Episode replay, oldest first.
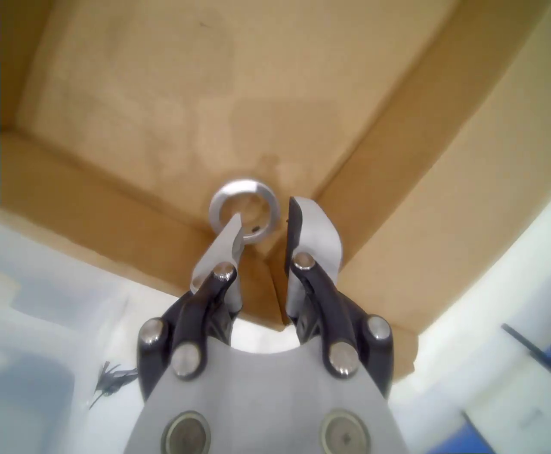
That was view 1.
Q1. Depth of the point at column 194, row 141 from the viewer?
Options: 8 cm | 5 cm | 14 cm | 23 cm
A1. 14 cm

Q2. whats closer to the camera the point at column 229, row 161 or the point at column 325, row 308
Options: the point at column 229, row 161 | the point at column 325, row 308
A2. the point at column 325, row 308

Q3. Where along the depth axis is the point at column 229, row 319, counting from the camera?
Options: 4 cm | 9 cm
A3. 9 cm

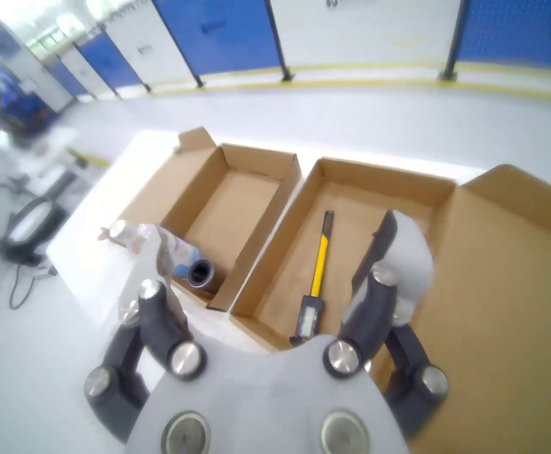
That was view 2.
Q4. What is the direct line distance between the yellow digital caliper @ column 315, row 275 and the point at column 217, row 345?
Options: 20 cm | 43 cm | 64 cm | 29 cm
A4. 29 cm

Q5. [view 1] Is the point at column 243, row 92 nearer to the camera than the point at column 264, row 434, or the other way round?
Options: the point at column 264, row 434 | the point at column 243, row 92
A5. the point at column 264, row 434

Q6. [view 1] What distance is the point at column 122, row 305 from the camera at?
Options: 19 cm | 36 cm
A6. 19 cm

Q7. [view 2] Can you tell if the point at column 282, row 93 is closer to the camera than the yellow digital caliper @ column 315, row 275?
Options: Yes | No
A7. No

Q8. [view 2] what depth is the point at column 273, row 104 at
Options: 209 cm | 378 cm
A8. 209 cm

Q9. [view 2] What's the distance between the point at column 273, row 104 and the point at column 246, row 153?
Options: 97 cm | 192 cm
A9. 192 cm

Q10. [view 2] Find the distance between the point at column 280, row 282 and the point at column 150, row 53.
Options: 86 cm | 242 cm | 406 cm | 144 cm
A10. 406 cm

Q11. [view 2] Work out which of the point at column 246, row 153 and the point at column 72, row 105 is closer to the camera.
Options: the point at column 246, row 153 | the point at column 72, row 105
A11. the point at column 246, row 153

